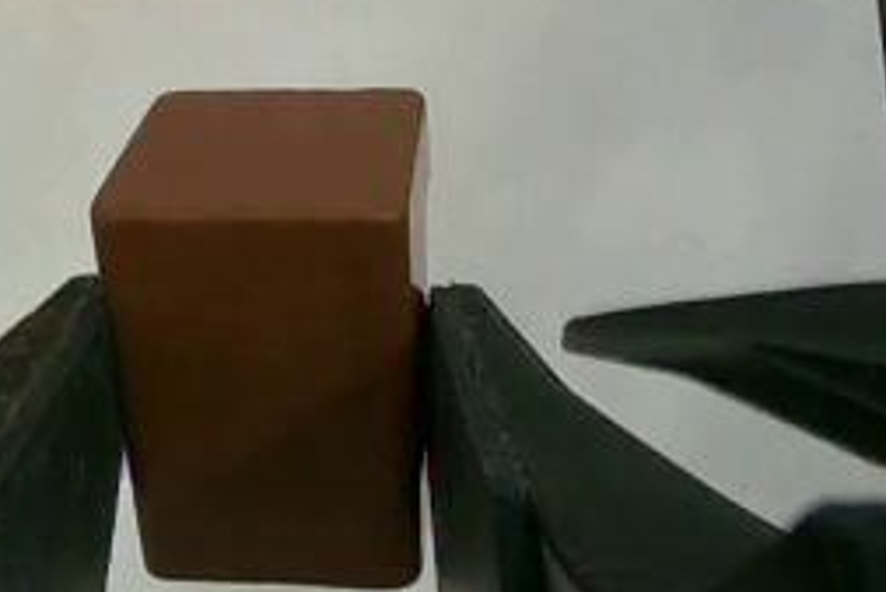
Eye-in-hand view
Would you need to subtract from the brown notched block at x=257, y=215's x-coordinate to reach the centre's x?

no

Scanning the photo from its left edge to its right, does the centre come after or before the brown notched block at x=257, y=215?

after

